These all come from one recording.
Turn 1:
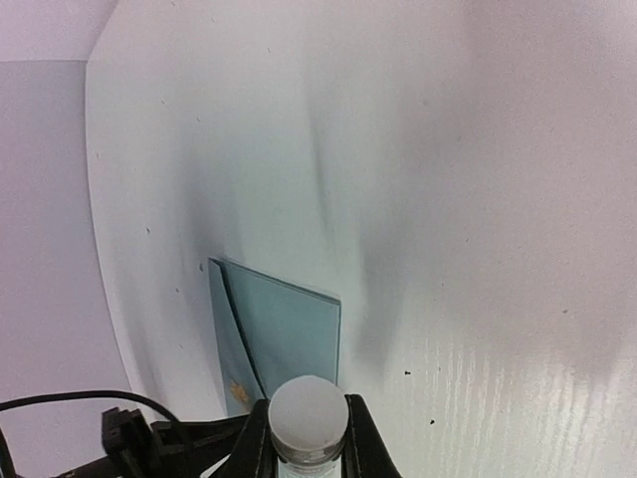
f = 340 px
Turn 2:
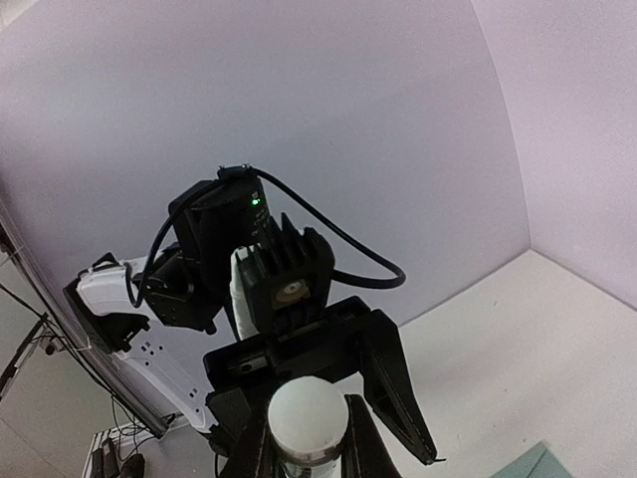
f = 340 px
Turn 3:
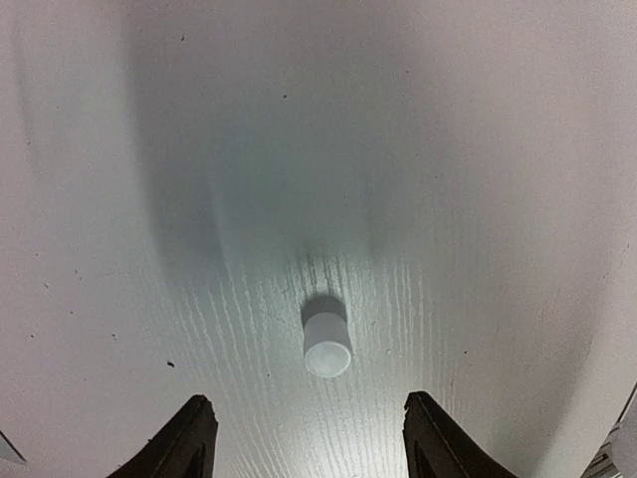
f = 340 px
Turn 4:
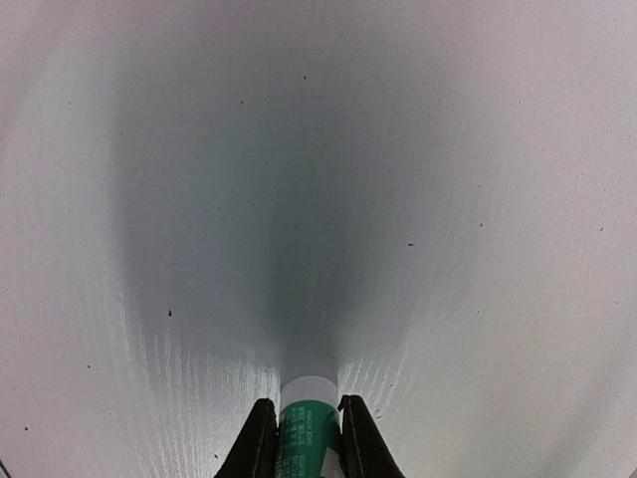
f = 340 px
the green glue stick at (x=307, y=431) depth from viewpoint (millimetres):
80
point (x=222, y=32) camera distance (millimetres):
77
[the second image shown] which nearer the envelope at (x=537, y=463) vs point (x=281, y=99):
envelope at (x=537, y=463)
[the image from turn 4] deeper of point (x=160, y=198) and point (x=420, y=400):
point (x=420, y=400)
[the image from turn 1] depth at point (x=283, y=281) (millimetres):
182
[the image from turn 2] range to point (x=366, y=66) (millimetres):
563
